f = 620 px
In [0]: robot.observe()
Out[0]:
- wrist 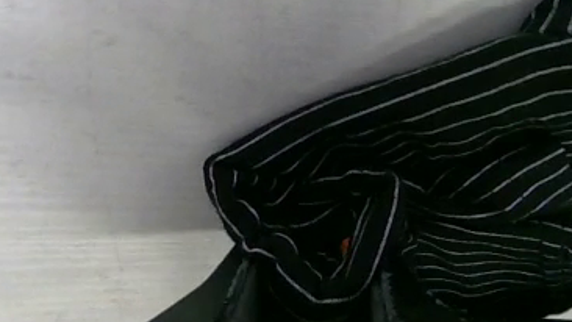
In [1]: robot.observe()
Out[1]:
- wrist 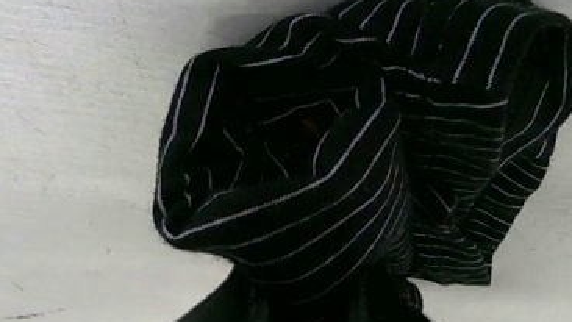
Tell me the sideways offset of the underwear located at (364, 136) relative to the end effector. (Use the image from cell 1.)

0.8 cm to the right

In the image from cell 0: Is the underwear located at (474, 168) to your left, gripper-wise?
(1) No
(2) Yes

1

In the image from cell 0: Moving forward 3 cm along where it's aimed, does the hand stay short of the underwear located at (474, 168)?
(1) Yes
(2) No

2

